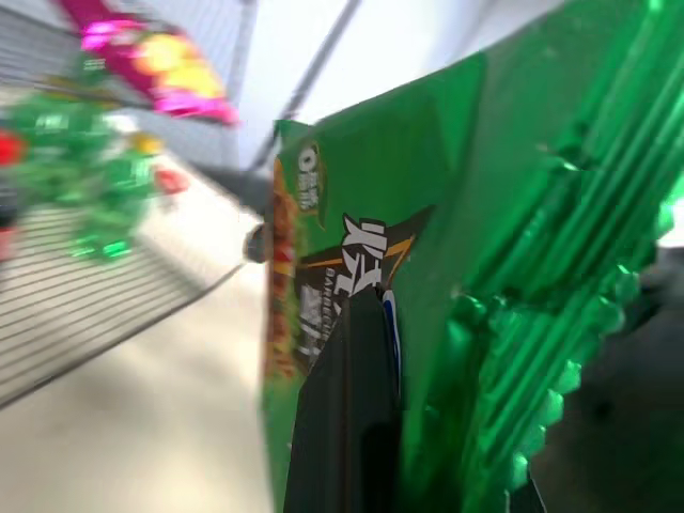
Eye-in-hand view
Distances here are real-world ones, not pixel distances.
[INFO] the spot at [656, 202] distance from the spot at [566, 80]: 2 cm.
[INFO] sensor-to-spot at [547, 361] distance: 6 cm.
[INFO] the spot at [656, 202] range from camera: 6 cm.
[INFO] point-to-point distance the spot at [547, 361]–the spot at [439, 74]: 6 cm.
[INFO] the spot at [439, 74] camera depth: 9 cm.
